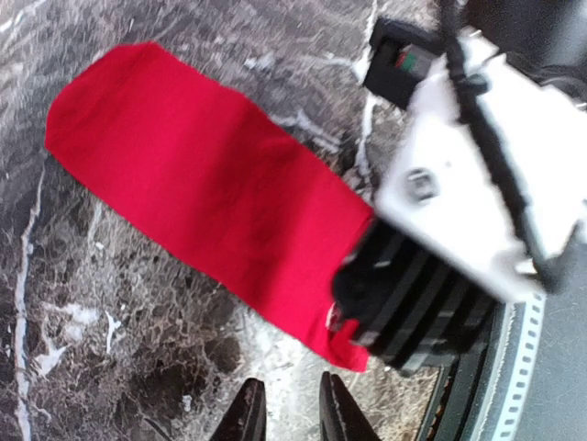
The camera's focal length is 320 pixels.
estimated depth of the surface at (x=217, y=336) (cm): 13.1
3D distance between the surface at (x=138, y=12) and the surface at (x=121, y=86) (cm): 6.2
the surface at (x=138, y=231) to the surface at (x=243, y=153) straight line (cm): 6.1
